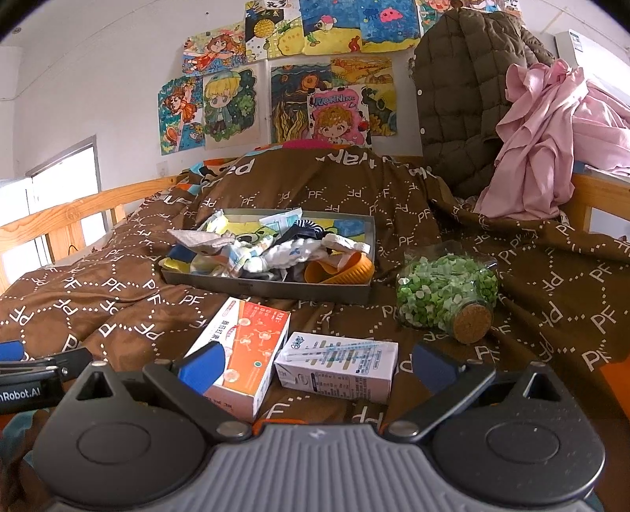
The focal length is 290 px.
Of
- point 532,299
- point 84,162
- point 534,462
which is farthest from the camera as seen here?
point 84,162

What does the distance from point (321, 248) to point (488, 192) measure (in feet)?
1.300

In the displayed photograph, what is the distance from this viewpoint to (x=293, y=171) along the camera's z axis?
731 millimetres

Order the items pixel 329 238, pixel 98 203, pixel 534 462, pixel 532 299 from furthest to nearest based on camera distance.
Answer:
pixel 98 203, pixel 329 238, pixel 532 299, pixel 534 462

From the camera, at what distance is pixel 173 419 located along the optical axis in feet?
0.179

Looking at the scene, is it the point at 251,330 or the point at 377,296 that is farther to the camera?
the point at 377,296

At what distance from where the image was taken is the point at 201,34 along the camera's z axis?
0.934m

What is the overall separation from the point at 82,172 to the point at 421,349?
75.35 inches

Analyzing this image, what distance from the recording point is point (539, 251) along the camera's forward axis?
0.326 meters

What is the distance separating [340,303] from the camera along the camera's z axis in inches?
15.94

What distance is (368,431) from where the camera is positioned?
0.055 metres

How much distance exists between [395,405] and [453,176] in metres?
0.715

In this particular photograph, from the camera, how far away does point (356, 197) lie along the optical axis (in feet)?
2.178

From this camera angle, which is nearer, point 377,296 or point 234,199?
point 377,296

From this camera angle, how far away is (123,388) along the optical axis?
0.202 feet

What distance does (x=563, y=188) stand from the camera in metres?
0.367

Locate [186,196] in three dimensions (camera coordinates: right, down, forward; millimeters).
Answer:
(-438, -253, 875)

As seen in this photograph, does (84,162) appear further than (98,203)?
Yes

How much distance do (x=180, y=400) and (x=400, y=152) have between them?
1.231 m

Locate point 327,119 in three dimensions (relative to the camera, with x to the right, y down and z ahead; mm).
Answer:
(33, -627, 1076)

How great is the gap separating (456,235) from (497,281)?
0.869ft

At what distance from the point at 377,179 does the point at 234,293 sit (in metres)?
0.469

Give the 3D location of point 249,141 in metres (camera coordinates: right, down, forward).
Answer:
(-0.299, -0.560, 1.134)
